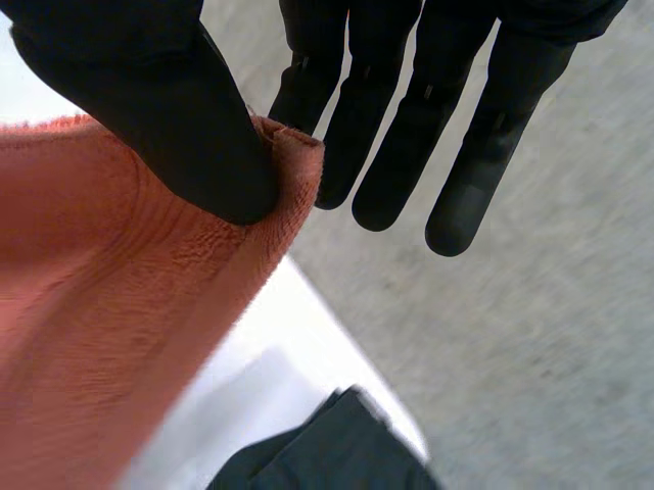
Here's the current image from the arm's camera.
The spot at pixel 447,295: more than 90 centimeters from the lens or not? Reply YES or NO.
NO
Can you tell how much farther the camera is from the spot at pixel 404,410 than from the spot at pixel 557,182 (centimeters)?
9.9
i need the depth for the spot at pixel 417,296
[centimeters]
60.7
